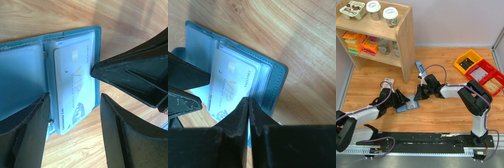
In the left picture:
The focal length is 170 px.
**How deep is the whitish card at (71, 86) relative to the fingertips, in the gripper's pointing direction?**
0.015 m.

